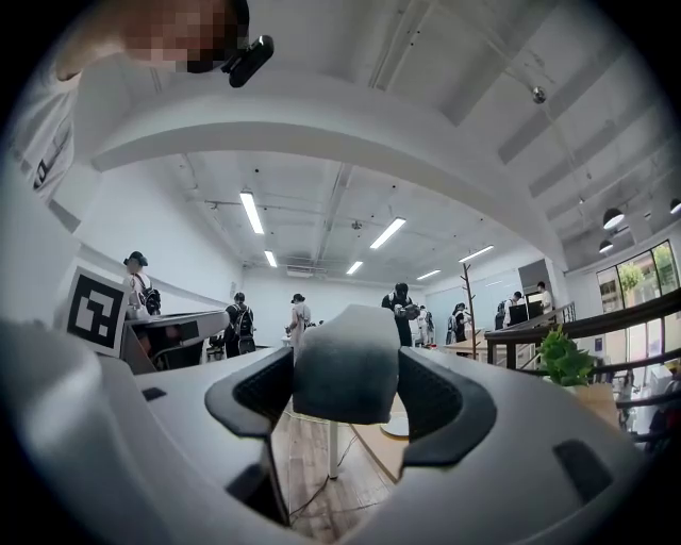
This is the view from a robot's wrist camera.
Input: How far away does the spot at [408, 250] sit from the point where this was shot in m?
Output: approx. 5.78 m
Input: Checking: how far is the spot at [371, 211] from my camera right now in m?
Output: approx. 3.83 m
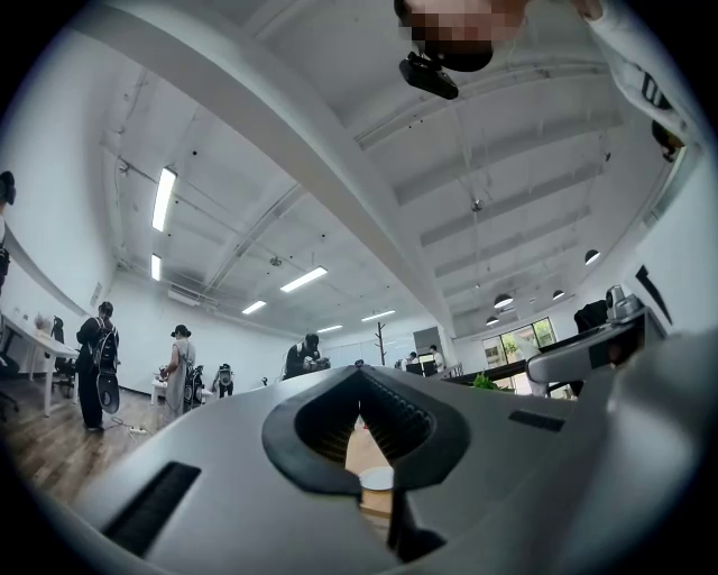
Input: How far away does the spot at [251, 271] sit from the point where this was shot in m?
Output: approx. 4.15 m
Input: Checking: how far is the spot at [245, 178] from my camera right now in m?
Output: approx. 1.97 m
